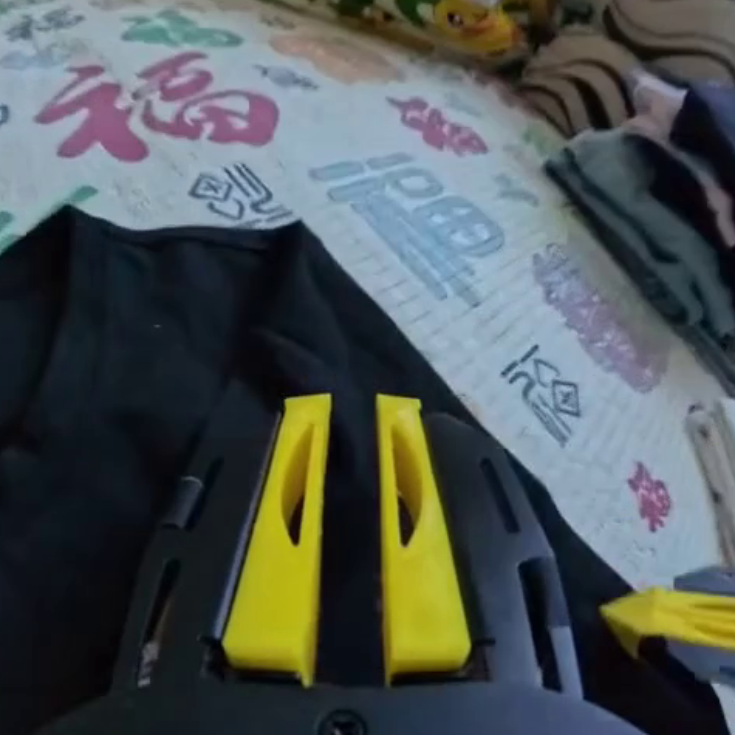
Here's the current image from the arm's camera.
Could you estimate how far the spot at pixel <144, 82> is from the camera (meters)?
The z-distance from the camera to the spot at pixel <144, 82> is 0.351m.
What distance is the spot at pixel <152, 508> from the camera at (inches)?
The spot at pixel <152, 508> is at a depth of 6.5in.
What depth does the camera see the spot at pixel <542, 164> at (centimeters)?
Along the camera's viewing axis, the spot at pixel <542, 164> is 57.7cm out.
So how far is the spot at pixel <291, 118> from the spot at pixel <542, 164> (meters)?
As the crow flies, the spot at pixel <291, 118> to the spot at pixel <542, 164> is 0.385m.
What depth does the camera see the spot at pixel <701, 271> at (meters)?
From the viewpoint of this photo, the spot at pixel <701, 271> is 0.440m away.
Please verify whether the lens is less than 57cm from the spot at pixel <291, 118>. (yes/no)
Yes
